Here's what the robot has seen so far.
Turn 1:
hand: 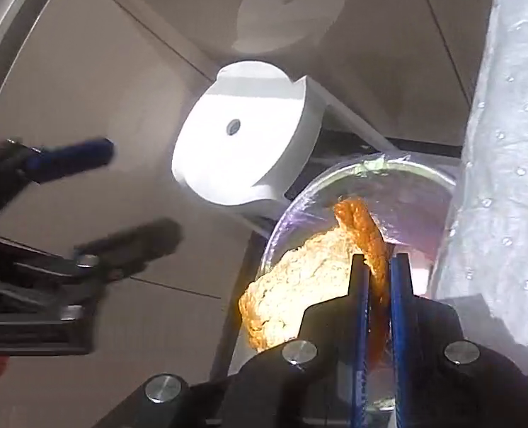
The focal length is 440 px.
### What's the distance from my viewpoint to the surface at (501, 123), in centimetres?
24.0 cm

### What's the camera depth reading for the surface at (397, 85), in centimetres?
71.8 cm

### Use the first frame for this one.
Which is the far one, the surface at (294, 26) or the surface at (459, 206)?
the surface at (294, 26)

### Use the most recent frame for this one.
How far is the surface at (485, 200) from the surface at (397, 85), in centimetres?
54.2 cm

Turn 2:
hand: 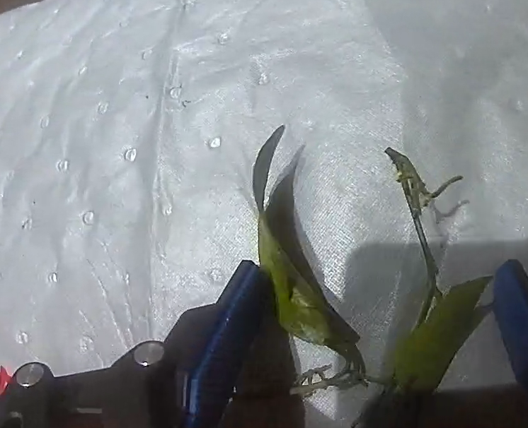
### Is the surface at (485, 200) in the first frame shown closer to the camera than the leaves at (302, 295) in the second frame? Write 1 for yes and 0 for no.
0

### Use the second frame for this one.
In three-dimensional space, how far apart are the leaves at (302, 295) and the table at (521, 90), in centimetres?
9.9 cm

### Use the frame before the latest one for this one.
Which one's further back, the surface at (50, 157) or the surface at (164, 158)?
the surface at (164, 158)

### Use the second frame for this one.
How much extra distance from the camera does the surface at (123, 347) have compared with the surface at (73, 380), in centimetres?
5.1 cm

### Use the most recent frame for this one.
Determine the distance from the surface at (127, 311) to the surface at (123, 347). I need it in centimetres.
1.2 cm

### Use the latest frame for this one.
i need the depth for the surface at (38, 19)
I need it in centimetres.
19.9 cm

